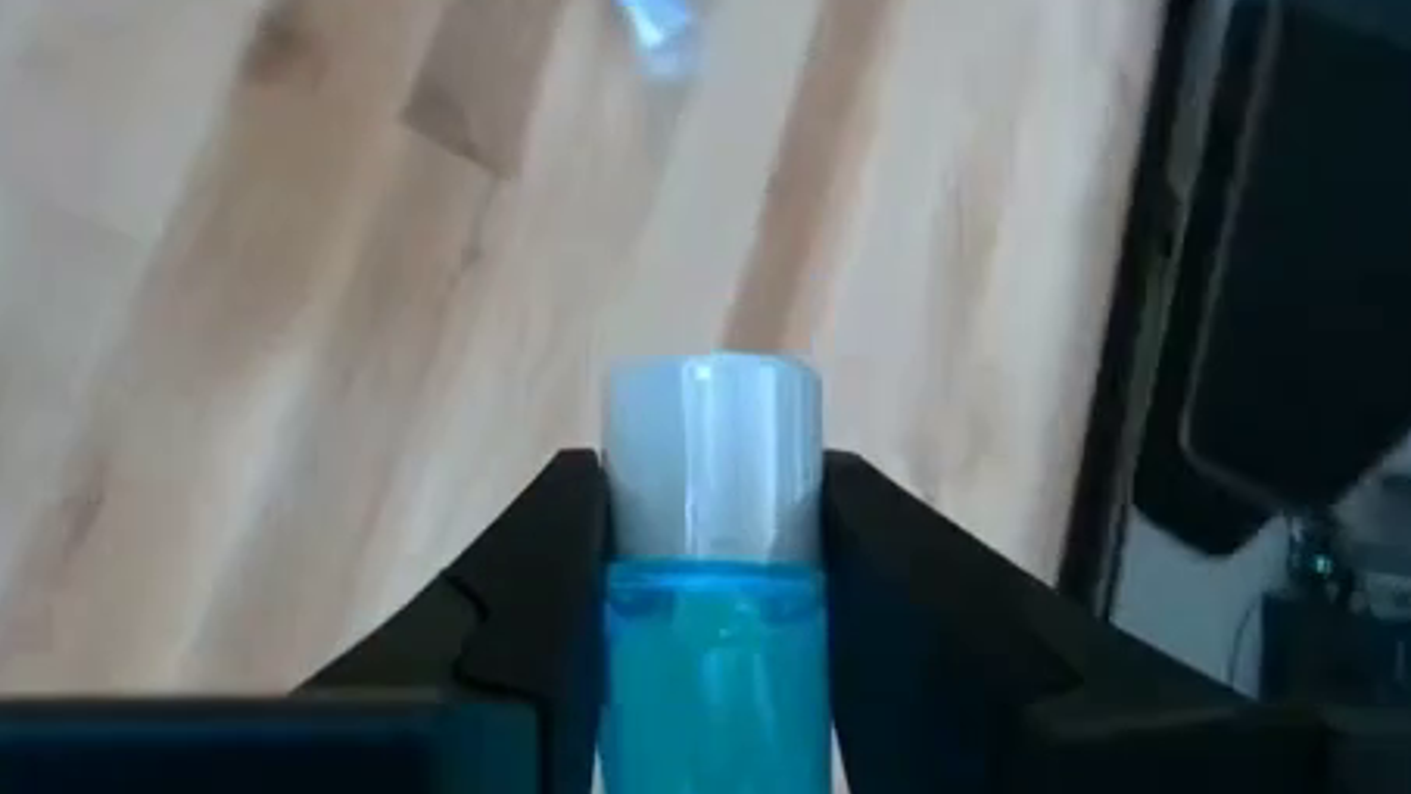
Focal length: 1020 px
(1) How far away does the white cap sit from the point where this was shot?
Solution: 9.3 cm
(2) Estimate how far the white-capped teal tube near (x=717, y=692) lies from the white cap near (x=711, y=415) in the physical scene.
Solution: 2.4 cm
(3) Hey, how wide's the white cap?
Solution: 2.0 cm
